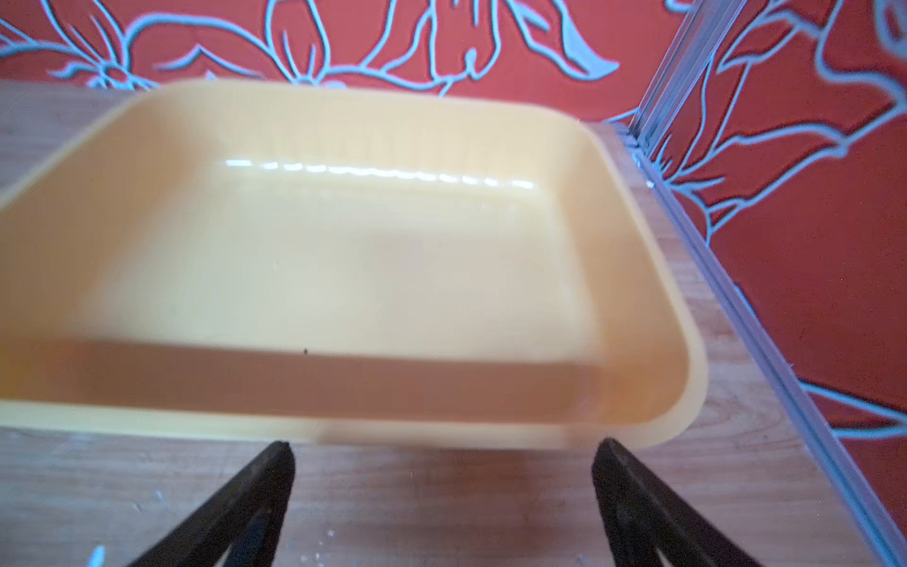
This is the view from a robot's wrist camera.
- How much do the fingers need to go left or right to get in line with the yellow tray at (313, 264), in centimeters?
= 10.2 to the left
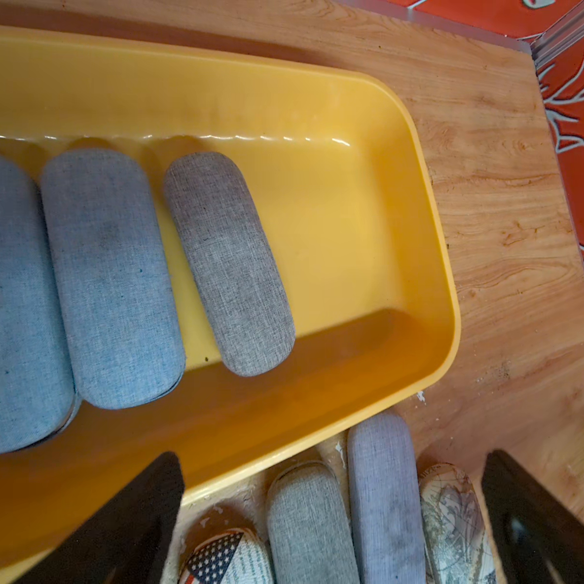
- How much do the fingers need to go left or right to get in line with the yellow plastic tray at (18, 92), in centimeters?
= 18.2 to the left
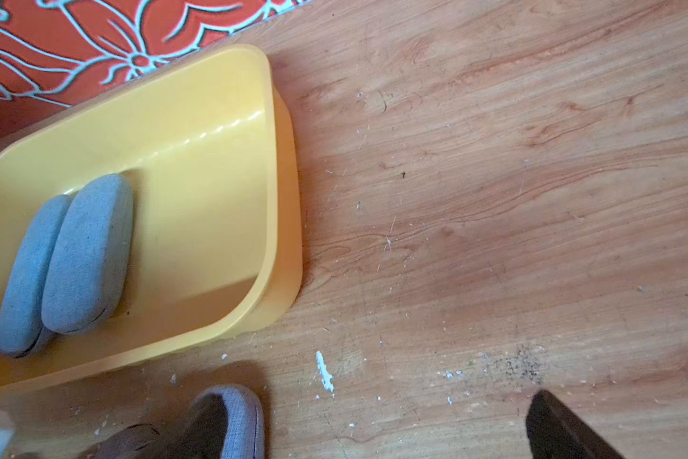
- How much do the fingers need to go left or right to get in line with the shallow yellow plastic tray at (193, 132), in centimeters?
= 21.3 to the left
